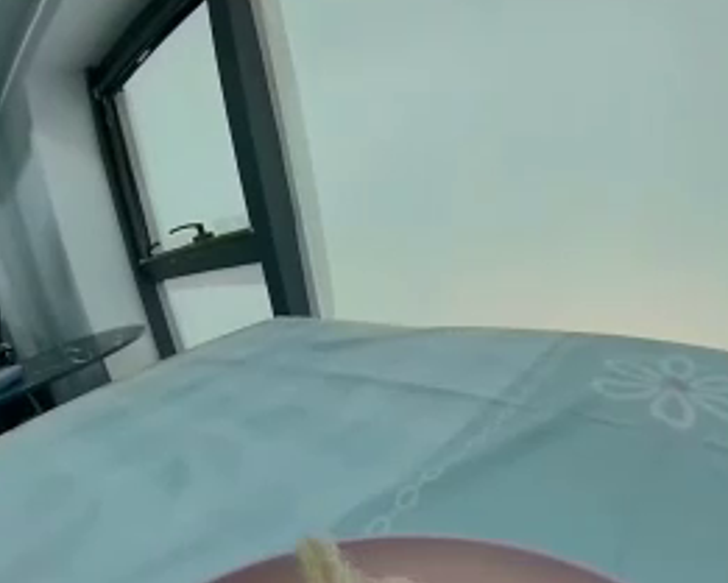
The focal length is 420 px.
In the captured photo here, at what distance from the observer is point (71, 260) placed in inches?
62.90

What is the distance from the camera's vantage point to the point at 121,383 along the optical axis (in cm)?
60.7

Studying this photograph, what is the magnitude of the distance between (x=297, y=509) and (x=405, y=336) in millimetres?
386

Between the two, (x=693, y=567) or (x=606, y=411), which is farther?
(x=606, y=411)

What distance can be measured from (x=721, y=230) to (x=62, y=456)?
100.6cm

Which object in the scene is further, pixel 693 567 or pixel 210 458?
pixel 210 458

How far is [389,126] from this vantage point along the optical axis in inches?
39.88

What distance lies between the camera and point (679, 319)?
68.5 cm

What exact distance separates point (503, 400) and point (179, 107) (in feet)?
5.034

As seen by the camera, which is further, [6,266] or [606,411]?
[6,266]

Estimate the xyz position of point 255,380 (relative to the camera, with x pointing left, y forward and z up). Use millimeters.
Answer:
(135, 502, -105)

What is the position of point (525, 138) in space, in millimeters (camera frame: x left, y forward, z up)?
(-306, 823, 309)

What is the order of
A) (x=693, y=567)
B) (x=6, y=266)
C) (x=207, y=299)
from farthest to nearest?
(x=6, y=266)
(x=207, y=299)
(x=693, y=567)

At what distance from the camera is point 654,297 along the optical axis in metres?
0.711

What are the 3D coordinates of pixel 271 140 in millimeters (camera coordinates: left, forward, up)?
(247, 1193, 421)

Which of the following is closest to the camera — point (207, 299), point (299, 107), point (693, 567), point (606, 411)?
point (693, 567)

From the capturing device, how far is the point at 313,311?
1294mm

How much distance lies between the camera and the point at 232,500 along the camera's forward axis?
25.6 cm

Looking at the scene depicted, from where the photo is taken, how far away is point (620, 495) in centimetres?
20.8

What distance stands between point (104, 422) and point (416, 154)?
2.704 feet

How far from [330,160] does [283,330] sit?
0.572 metres

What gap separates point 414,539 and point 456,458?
0.120m

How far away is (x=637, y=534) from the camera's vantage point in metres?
0.175
